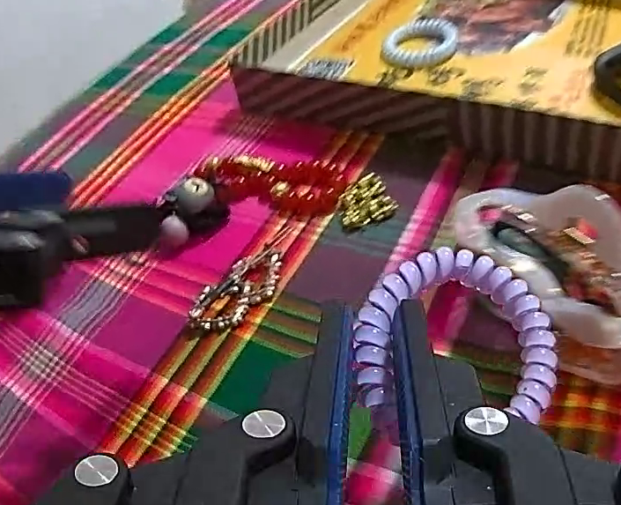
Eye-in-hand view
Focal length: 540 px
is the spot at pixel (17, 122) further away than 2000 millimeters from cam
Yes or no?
no

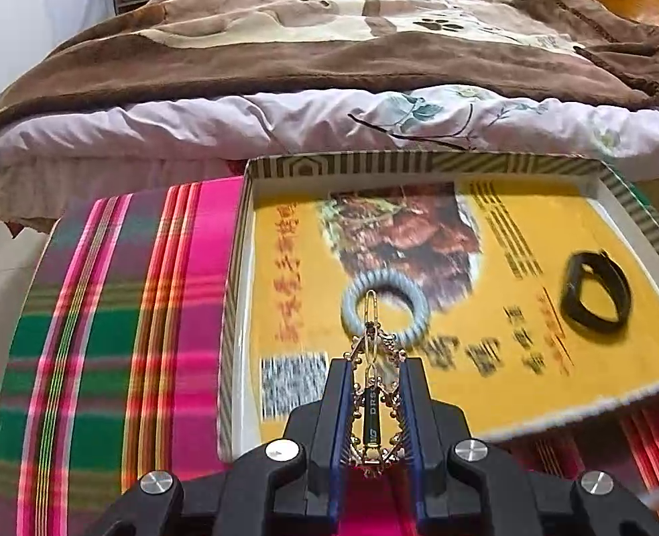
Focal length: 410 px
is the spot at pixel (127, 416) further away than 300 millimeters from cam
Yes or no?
no

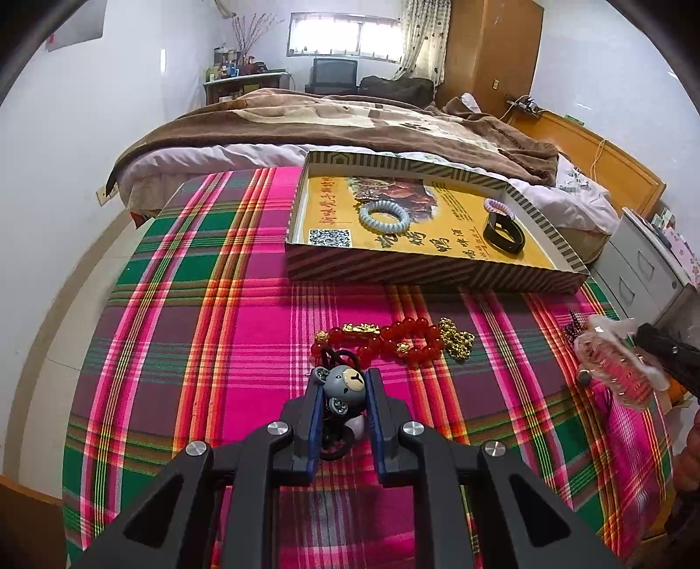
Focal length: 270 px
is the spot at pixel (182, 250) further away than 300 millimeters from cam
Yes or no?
no

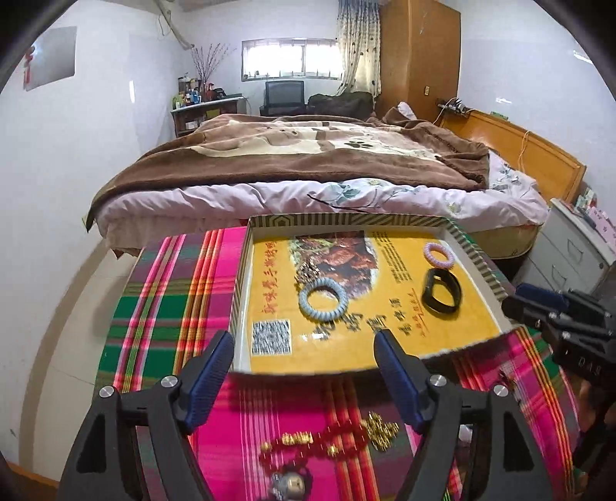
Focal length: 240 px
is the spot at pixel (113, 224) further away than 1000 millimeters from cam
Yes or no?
no

